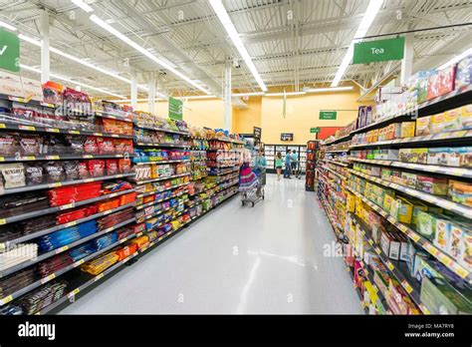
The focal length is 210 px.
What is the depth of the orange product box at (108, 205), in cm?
274.8
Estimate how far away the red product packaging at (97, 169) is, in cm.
257.2
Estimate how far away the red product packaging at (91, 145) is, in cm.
251.9
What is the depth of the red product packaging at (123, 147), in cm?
298.0
